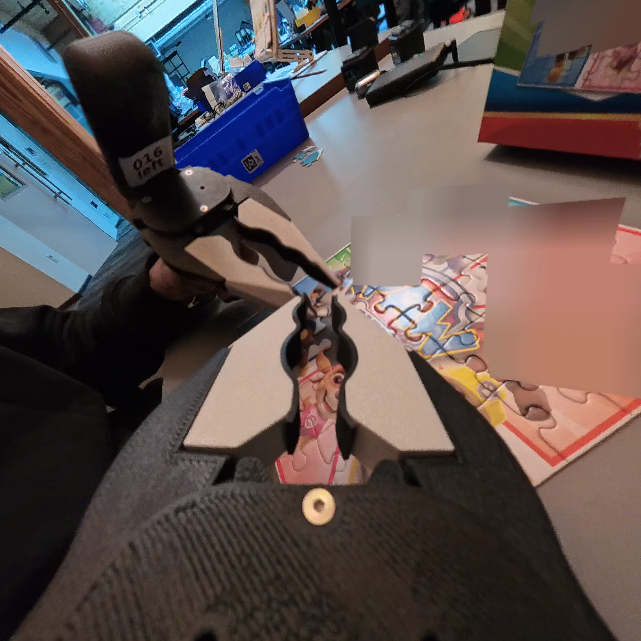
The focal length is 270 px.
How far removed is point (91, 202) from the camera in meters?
4.702

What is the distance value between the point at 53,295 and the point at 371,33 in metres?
4.350

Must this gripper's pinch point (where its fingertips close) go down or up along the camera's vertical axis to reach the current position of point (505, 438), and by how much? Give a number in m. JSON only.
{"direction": "down", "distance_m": 0.072}

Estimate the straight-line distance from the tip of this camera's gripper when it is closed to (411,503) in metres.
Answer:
0.115

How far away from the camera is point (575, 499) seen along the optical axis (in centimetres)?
11.0

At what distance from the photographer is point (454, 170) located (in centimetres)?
27.5

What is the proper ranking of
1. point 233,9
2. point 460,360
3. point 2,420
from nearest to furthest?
point 460,360 → point 2,420 → point 233,9

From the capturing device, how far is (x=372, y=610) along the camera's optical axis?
0.039m

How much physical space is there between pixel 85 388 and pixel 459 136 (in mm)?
509

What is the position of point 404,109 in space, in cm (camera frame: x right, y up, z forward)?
(13.3, 33.7, 42.9)

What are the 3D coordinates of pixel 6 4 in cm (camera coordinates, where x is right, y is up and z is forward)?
(-451.2, 455.1, 386.9)

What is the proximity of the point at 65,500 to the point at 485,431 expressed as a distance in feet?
1.018

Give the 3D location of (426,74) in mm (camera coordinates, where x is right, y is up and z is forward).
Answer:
(167, 389, 425)

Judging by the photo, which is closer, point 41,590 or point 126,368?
point 41,590

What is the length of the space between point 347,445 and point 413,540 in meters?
0.033

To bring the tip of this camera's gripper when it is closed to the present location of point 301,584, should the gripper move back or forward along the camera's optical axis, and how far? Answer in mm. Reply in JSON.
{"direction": "back", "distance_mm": 112}

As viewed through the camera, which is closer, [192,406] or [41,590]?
[192,406]

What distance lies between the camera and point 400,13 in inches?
98.40

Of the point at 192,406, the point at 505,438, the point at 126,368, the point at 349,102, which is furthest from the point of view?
the point at 349,102

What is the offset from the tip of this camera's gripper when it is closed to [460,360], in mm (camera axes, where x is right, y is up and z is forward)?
(85, -38, 10)

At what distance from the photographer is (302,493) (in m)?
0.052

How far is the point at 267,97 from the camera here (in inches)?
19.65

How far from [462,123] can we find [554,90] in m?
0.148

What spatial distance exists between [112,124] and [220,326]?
0.195m

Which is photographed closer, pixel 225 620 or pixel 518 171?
pixel 225 620

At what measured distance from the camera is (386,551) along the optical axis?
0.044 metres

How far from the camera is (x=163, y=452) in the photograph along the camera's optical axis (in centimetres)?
6.2
